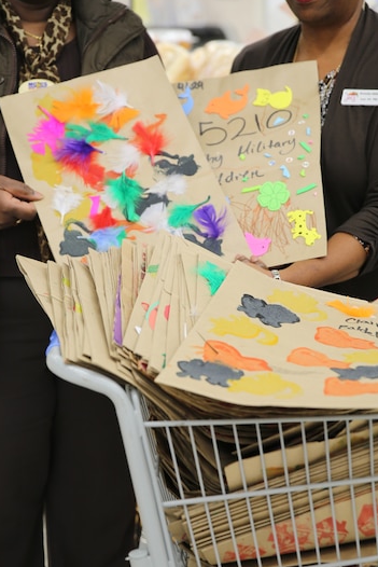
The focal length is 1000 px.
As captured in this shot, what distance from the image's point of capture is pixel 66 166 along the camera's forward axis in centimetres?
185

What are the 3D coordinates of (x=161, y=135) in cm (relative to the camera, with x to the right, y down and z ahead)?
(-5, -28, 189)

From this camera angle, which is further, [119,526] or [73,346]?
[119,526]

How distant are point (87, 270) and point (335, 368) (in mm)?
413

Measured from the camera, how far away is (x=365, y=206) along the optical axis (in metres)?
1.90

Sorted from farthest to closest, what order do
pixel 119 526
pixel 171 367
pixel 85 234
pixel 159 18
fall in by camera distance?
1. pixel 159 18
2. pixel 119 526
3. pixel 85 234
4. pixel 171 367

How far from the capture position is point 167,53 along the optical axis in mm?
4183

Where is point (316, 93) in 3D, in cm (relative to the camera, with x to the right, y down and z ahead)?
(25, -37, 194)

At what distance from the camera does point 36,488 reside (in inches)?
81.9

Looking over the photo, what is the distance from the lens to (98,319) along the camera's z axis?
1438mm

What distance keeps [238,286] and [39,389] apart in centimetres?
66

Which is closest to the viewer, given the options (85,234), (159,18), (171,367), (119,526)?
(171,367)

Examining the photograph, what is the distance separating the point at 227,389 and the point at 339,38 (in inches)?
40.9

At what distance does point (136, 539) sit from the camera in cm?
239

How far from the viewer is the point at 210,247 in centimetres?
182

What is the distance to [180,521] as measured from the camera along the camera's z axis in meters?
1.44

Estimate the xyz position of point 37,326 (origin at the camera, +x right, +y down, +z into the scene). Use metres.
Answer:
(-0.30, 0.08, 1.98)

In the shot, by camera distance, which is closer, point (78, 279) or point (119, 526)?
point (78, 279)

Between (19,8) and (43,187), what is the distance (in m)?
0.41

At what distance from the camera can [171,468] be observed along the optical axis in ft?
4.80

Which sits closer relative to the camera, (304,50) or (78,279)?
(78,279)

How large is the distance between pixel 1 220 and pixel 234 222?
0.42m

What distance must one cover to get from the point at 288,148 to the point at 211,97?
7.8 inches
